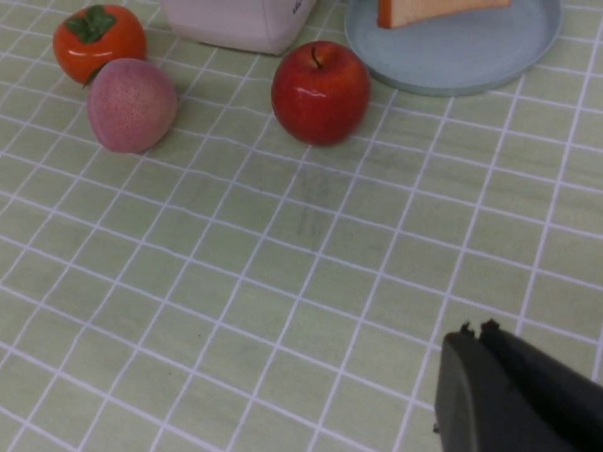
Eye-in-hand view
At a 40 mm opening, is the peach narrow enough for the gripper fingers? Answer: No
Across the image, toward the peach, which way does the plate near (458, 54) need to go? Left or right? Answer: left
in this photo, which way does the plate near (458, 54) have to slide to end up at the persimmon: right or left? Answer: left
